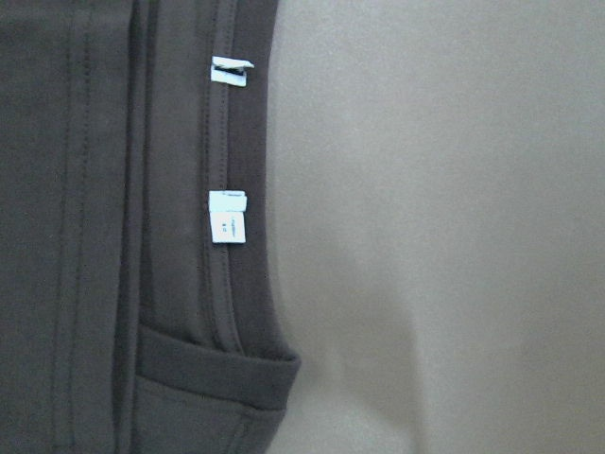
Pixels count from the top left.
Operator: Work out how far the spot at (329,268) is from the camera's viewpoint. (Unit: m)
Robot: ~0.168 m
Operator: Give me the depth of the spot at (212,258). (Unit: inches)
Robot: ~6.2 in
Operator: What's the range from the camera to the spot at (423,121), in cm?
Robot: ~17.6 cm
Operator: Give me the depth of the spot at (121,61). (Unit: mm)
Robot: ~156 mm
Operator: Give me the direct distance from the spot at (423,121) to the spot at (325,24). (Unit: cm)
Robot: ~5.4 cm
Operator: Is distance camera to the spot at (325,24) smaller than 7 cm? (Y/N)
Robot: N
